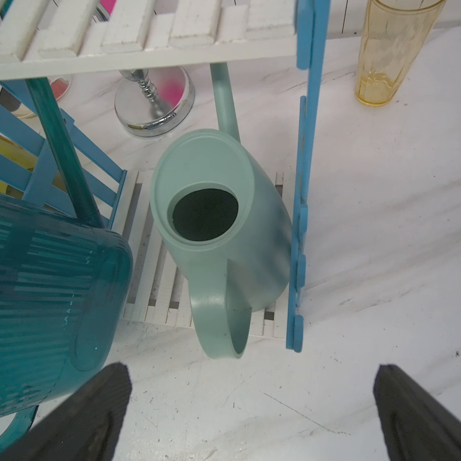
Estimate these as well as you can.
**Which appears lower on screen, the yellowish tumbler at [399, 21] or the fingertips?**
the fingertips

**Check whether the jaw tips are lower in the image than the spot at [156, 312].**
yes

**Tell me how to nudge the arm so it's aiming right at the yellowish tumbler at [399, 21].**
right by 0.158 meters and up by 0.153 meters

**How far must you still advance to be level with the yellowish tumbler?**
0.291 meters

